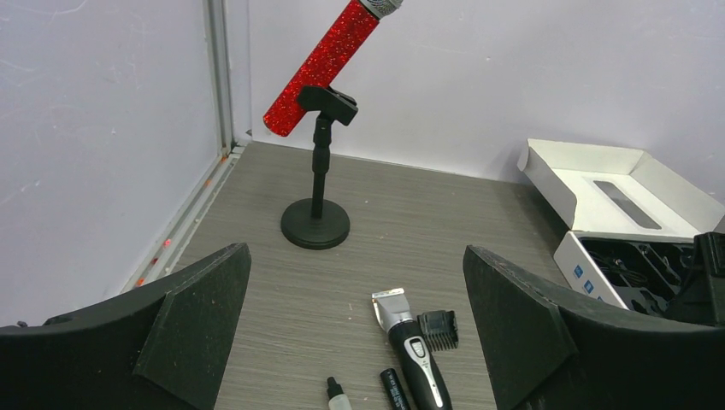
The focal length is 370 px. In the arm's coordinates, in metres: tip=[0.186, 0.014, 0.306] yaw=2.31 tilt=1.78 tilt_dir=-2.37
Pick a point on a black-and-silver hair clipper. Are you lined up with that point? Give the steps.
Black-and-silver hair clipper: at (427, 384)
Going straight down, the gripper lands: below the picture
Error right in the picture ≈ 0.109 m
Error up in the picture ≈ 0.081 m
Picture right, in the arm's axes = (cos(yaw), sin(yaw)) = (cos(2.31), sin(2.31)) = (-0.674, 0.739)
Picture up, in the arm's axes = (-sin(yaw), cos(yaw)) = (-0.739, -0.674)
Move = error right × picture right + error up × picture up = 0.109 × (-0.674, 0.739) + 0.081 × (-0.739, -0.674) = (-0.133, 0.026) m
New position = tip + move = (0.186, 0.014) + (-0.133, 0.026) = (0.053, 0.040) m
Length of the move = √((-0.133)² + 0.026²) = 0.136 m
Lined up (within 0.02 m)? 0.136 ≥ 0.02, so no
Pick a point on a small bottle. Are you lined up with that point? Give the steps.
Small bottle: at (336, 393)
Going straight down, the gripper lands: below the picture
Error right in the picture ≈ 0.016 m
Error up in the picture ≈ 0.077 m
Picture right, in the arm's axes = (cos(yaw), sin(yaw)) = (cos(2.31), sin(2.31)) = (-0.674, 0.739)
Picture up, in the arm's axes = (-sin(yaw), cos(yaw)) = (-0.739, -0.674)
Move = error right × picture right + error up × picture up = 0.016 × (-0.674, 0.739) + 0.077 × (-0.739, -0.674) = (-0.068, -0.040) m
New position = tip + move = (0.186, 0.014) + (-0.068, -0.040) = (0.118, -0.026) m
Length of the move = √((-0.068)² + (-0.040)²) = 0.079 m
Lined up (within 0.02 m)? 0.079 ≥ 0.02, so no
